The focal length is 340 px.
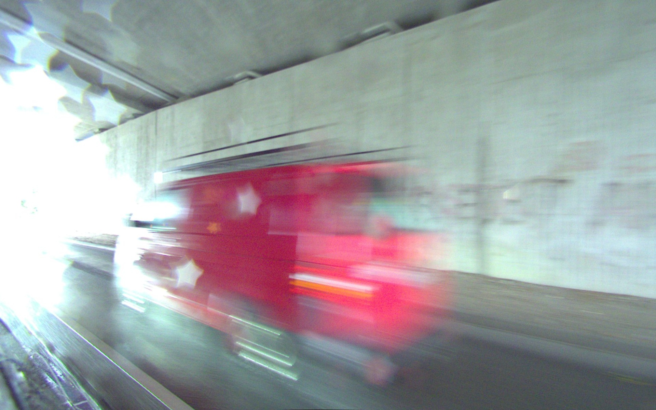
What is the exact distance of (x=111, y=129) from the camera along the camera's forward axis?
2210 centimetres

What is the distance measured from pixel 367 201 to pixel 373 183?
0.13 metres

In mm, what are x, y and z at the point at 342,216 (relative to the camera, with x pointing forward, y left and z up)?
(2454, -139, -88)

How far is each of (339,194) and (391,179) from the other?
434 mm

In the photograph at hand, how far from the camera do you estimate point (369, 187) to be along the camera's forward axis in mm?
2389

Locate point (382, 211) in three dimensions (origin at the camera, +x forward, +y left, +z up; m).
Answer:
(2.27, -0.40, -0.05)

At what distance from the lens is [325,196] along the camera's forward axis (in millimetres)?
2605

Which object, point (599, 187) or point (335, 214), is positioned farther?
point (599, 187)

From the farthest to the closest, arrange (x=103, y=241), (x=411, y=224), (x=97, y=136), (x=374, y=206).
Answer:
(x=97, y=136) > (x=103, y=241) > (x=374, y=206) > (x=411, y=224)

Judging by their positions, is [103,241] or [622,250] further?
[103,241]

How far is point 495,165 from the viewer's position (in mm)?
6389

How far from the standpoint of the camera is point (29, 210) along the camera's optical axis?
1682 inches

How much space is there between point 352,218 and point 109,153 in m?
22.4

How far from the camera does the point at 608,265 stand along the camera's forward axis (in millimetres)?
5321

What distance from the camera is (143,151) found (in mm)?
17064

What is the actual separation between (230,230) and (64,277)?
6.69 metres

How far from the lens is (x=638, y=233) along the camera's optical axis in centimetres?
508

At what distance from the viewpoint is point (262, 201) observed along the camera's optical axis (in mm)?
3101

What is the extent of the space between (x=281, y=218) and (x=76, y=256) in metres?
11.7

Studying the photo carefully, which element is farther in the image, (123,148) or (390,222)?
(123,148)

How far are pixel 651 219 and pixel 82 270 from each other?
11469 millimetres

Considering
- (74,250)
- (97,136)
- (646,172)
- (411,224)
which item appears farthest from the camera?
(97,136)

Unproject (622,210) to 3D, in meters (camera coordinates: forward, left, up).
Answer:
(5.20, -4.57, -0.11)
